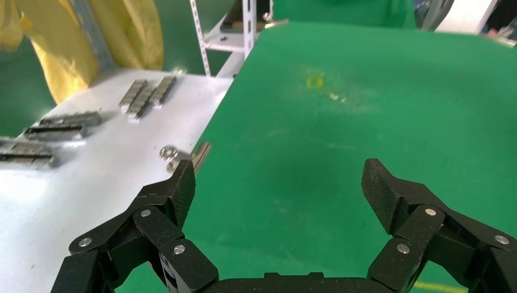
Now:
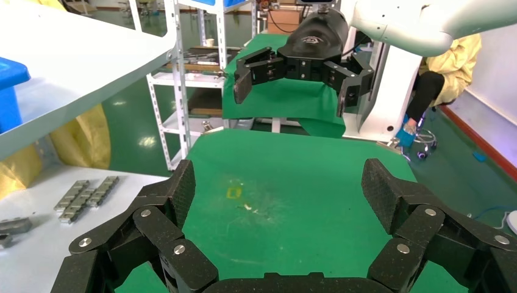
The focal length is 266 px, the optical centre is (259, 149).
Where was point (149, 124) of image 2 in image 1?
[186, 44]
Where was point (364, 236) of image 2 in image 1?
[480, 128]
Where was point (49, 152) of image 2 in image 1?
[103, 53]
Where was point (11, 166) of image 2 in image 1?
[72, 62]
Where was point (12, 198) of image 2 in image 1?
[76, 97]
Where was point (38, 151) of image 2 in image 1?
[93, 51]
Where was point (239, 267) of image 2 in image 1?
[337, 152]
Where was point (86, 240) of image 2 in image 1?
on the gripper
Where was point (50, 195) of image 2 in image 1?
[112, 93]
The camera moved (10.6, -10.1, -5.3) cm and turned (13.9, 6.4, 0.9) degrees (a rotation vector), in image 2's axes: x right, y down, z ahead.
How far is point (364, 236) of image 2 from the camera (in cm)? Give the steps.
Match in image 1: (480, 128)
Lens distortion: small
Corrected for the turn = (480, 128) rotated by (-13.9, -6.4, -0.9) degrees = (436, 189)
Shift in x = 436 - 364 = 72 px
Pixels from centre = 436 - 259 = 177 px
Depth = (focal length * move right - pixels from centre * move ahead) / shift = (266 * 10.6 - 177 * (-5.3)) / 72 = (2819.6 - (-938.1)) / 72 = 3757.7 / 72 = 52.2 cm
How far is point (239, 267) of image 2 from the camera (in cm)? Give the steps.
Match in image 1: (337, 152)
Lens distortion: small
Corrected for the turn = (337, 152) rotated by (-13.9, -6.4, -0.9) degrees = (308, 216)
Shift in x = 308 - 239 = 69 px
Pixels from centre = 308 - 259 = 49 px
Depth = (focal length * move right - pixels from centre * move ahead) / shift = (266 * 10.6 - 49 * (-5.3)) / 69 = (2819.6 - (-259.7)) / 69 = 3079.3 / 69 = 44.6 cm
